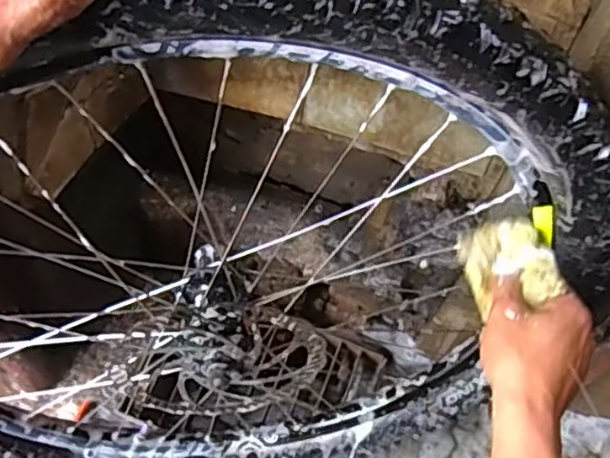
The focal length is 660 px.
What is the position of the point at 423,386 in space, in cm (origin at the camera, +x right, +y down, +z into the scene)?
(12.6, 16.6, 72.2)

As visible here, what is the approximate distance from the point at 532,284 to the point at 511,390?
0.090 m

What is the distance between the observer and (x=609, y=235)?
1.678 feet

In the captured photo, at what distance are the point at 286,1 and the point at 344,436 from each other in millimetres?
572

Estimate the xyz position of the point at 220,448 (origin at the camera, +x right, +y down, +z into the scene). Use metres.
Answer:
(-0.099, 0.252, 0.775)

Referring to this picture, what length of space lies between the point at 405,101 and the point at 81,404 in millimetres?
548

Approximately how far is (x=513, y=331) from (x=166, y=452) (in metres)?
0.450

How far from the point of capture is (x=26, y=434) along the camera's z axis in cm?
68.0

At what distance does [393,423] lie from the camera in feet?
2.471

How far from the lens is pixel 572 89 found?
15.57 inches

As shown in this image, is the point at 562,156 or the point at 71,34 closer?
the point at 71,34

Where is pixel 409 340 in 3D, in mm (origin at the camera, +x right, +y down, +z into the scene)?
(142, 152, 925)

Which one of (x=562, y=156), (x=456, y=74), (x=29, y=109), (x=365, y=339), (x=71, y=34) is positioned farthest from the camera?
(x=365, y=339)

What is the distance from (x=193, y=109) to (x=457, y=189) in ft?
1.010

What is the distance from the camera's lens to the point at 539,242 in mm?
522

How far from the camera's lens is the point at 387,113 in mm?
662

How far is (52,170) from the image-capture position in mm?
608

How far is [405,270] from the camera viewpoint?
752 mm

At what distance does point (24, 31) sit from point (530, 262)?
0.393 meters

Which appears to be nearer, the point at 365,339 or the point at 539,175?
the point at 539,175

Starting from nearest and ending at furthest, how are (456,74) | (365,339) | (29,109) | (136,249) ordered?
(456,74) → (29,109) → (136,249) → (365,339)

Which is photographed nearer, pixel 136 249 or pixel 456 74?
pixel 456 74

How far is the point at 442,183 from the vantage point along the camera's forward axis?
0.707 meters
